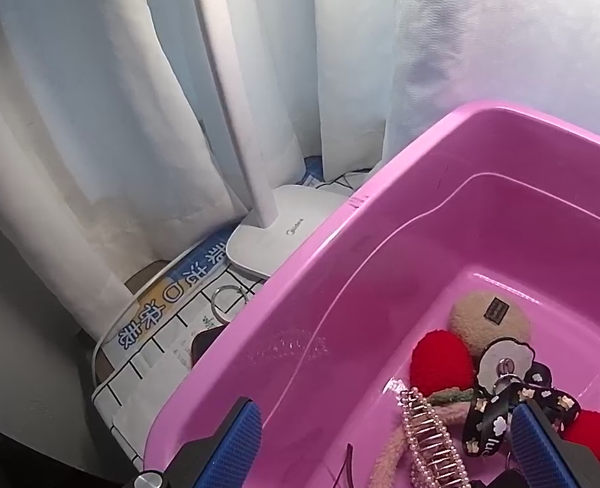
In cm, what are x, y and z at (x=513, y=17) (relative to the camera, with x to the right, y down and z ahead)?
(13.9, -17.0, 22.3)

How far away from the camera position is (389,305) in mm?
290

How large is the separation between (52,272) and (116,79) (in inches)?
7.26

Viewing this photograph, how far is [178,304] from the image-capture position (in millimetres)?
442

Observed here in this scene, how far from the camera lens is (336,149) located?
19.29 inches

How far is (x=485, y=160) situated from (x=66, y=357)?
53.9 cm

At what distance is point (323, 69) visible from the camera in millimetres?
393

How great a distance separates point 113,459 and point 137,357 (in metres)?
0.325

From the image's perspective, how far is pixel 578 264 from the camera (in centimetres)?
29.5

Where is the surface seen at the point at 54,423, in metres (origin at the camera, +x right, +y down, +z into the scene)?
(-0.375, 0.236, 0.461)

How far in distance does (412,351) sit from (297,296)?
16.6 centimetres

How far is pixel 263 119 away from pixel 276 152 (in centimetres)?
5.5

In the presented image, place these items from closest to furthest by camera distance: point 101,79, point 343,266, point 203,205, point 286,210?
point 343,266, point 101,79, point 203,205, point 286,210

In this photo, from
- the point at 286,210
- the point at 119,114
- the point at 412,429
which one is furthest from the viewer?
the point at 286,210

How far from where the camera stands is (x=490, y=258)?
370mm

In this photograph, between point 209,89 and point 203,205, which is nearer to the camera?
point 209,89

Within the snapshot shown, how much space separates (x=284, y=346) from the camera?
0.205 metres

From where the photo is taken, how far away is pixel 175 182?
397 mm

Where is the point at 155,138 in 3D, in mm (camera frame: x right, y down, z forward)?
(-138, -100, 351)

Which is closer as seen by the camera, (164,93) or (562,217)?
(562,217)

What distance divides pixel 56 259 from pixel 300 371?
0.271 meters

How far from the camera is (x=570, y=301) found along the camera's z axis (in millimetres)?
323
